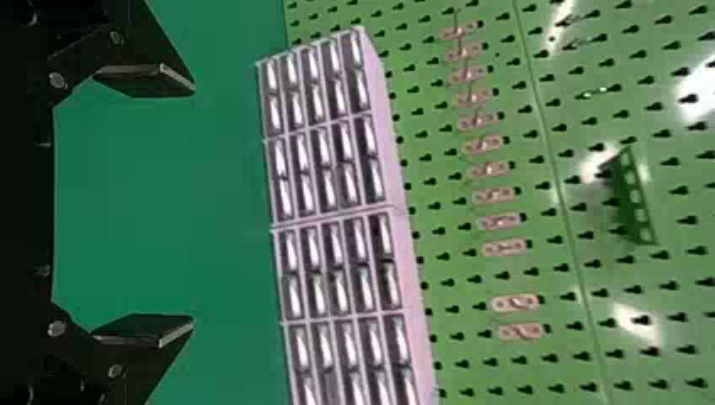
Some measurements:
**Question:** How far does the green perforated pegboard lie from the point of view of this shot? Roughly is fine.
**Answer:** Relative to the camera, the green perforated pegboard sits at a depth of 0.64 m.

